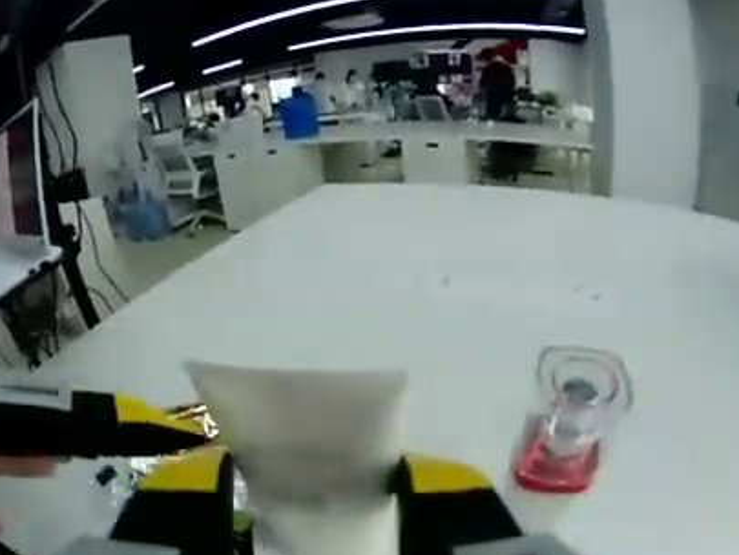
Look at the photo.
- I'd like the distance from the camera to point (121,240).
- 3.295 metres
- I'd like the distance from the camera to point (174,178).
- 3.155 metres
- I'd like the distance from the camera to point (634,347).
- 0.365 metres
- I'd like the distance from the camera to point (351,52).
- 5.245 metres
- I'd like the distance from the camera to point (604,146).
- 2.199 metres
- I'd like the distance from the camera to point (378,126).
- 3.072 metres
